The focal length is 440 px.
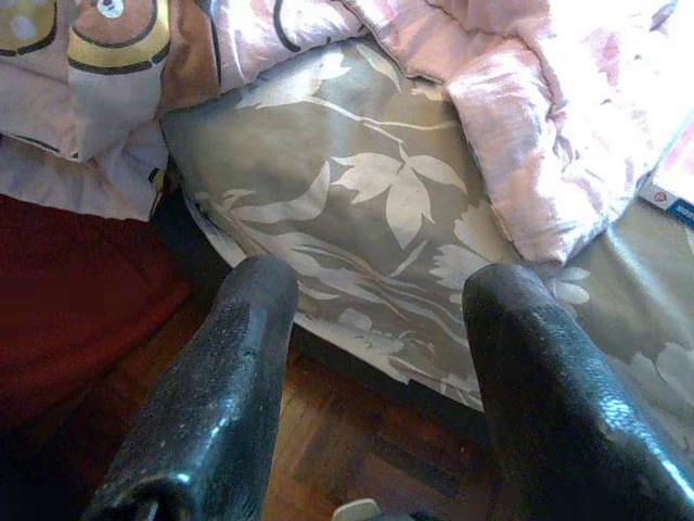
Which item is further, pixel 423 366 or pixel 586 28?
pixel 423 366

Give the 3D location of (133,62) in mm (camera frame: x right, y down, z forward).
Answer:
(-119, -111, 244)

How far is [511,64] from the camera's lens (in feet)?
0.758

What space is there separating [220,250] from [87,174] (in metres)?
0.127

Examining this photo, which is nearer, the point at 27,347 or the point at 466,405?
the point at 466,405

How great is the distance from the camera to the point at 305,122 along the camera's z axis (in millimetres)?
284

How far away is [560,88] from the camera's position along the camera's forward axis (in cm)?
22.5

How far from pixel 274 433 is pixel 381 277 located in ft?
0.819

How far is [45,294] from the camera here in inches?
18.25

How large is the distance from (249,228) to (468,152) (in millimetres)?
182

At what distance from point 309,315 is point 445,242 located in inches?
7.31

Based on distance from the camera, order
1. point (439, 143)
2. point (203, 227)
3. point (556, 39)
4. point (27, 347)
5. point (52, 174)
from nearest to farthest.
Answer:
1. point (556, 39)
2. point (439, 143)
3. point (52, 174)
4. point (203, 227)
5. point (27, 347)

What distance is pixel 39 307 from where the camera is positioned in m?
0.466

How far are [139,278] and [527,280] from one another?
0.555 metres

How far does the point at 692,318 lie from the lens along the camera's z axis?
0.246m

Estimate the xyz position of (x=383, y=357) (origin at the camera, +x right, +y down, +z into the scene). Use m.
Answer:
(0.034, 0.094, 0.429)

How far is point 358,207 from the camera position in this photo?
0.286 m

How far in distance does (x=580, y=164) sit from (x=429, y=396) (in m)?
0.320

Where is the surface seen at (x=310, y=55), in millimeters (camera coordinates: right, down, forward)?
(-24, -134, 286)

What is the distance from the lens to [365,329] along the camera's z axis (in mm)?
405

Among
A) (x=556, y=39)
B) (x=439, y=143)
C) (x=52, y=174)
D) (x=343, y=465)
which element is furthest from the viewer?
(x=343, y=465)

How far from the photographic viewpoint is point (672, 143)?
27.3 cm
